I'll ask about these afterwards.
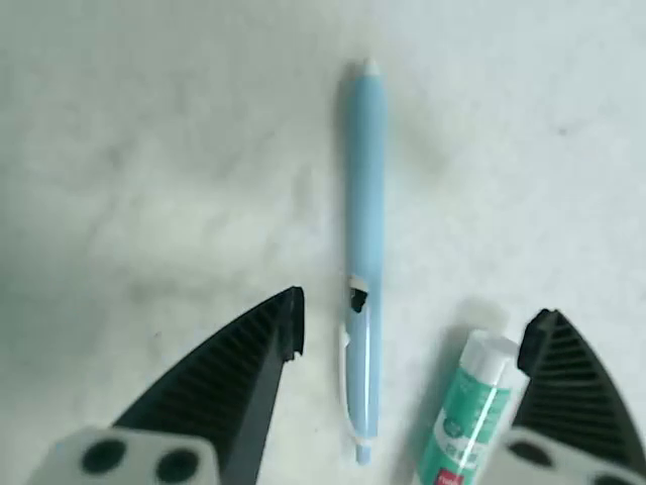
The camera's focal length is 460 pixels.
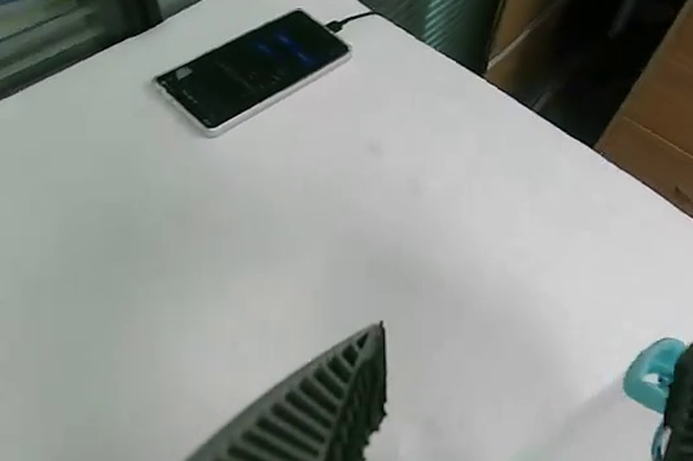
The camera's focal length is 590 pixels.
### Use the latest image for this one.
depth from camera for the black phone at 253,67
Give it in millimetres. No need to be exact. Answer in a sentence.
The black phone at 253,67 sits 451 mm from the camera.

